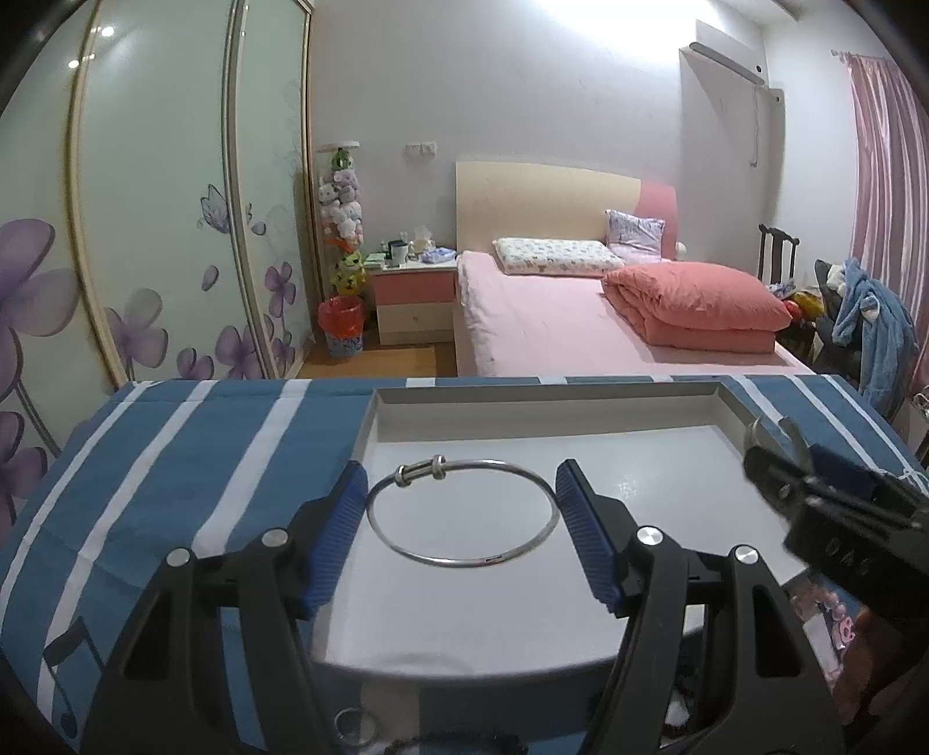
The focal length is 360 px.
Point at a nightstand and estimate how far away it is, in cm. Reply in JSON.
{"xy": [414, 294], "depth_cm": 186.6}
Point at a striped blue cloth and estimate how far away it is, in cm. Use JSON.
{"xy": [208, 465], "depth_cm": 23.5}
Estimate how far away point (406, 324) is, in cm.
195.6
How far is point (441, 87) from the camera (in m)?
1.559
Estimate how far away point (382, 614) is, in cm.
15.3
